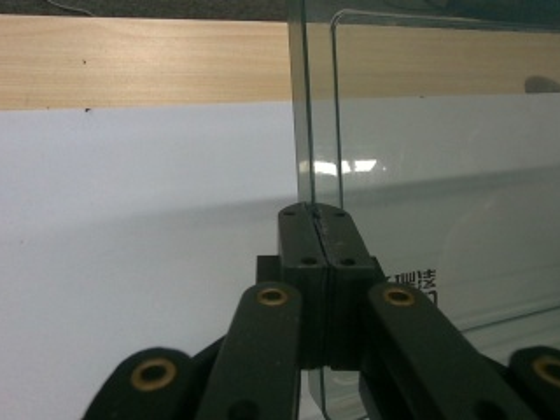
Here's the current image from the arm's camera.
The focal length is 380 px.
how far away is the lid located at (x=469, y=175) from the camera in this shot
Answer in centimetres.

I'd estimate 19.0 centimetres.

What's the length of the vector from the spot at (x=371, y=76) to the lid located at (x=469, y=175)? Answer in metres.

Roughly 0.070 metres.

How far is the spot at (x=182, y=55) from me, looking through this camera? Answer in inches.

I'd estimate 9.8 inches.

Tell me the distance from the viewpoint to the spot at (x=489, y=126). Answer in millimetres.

About 197 millimetres.

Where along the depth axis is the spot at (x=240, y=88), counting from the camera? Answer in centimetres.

Looks like 24.6 centimetres.

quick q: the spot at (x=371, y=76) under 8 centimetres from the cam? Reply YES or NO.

NO

